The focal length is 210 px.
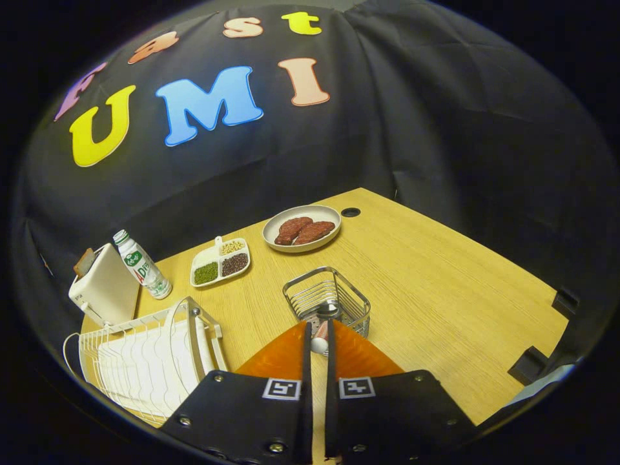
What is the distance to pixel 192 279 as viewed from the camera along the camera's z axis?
1.315 ft

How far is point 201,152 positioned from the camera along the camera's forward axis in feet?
1.960

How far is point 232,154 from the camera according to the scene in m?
0.651

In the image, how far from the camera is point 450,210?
2.432ft

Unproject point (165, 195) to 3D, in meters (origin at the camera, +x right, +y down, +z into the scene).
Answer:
(-0.490, -0.149, 0.586)

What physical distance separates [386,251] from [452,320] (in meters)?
0.198

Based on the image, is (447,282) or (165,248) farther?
(165,248)

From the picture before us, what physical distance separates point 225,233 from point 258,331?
0.541m

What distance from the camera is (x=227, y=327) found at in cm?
28.7

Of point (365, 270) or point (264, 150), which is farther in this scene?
point (264, 150)

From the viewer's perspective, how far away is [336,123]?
77.1cm

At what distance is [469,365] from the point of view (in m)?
0.139

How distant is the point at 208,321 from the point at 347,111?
965 millimetres

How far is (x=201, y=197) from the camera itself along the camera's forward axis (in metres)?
0.652

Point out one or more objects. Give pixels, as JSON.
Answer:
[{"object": "spoon", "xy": [321, 330]}, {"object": "wire basket", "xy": [355, 300]}]

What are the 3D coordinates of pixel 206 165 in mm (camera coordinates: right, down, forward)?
(-352, -261, 623)

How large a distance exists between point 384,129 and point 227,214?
2.620ft
